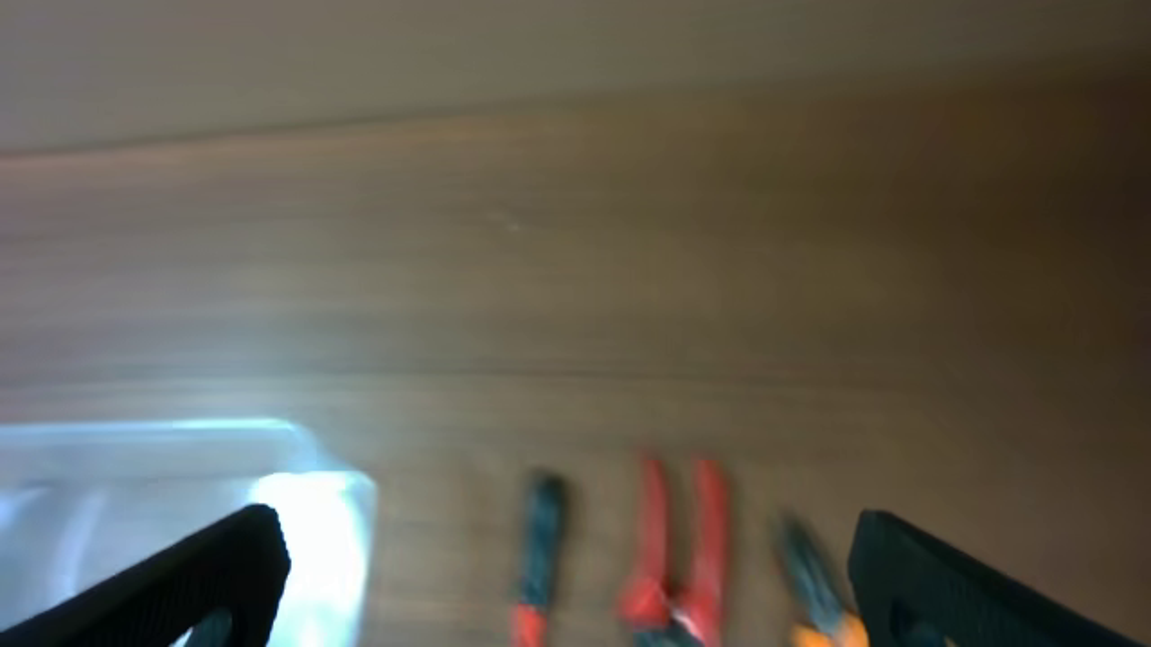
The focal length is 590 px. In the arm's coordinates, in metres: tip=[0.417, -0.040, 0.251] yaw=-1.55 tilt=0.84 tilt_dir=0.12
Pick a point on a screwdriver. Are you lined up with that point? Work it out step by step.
Screwdriver: at (536, 541)
Spot straight below the gripper: (625, 562)
Error right in the picture: about -0.053 m
Error up in the picture: about 0.011 m
Picture right, in the arm's axes = (cos(yaw), sin(yaw)) = (cos(-1.55), sin(-1.55)) = (0.021, -1.000)
Picture up, in the arm's axes = (-sin(yaw), cos(yaw)) = (1.000, 0.021)
Move = error right * picture right + error up * picture up = -0.053 * (0.021, -1.000) + 0.011 * (1.000, 0.021) = (0.010, 0.053) m
New position = tip + move = (0.417, -0.040) + (0.010, 0.053) = (0.427, 0.013) m
Length of the move = sqrt(0.010^2 + 0.053^2) = 0.054 m
Lined up (within 0.02 m)? 0.054 >= 0.02, so no
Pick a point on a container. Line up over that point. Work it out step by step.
Container: at (164, 486)
Spot straight below the gripper: (625, 562)
Error right in the picture: about -0.313 m
Error up in the picture: about 0.047 m
Picture right, in the arm's axes = (cos(yaw), sin(yaw)) = (cos(-1.55), sin(-1.55)) = (0.021, -1.000)
Picture up, in the arm's axes = (-sin(yaw), cos(yaw)) = (1.000, 0.021)
Move = error right * picture right + error up * picture up = -0.313 * (0.021, -1.000) + 0.047 * (1.000, 0.021) = (0.040, 0.314) m
New position = tip + move = (0.417, -0.040) + (0.040, 0.314) = (0.457, 0.274) m
Length of the move = sqrt(0.040^2 + 0.314^2) = 0.317 m
Lined up before the move (within 0.02 m)? 0.317 >= 0.02, so no
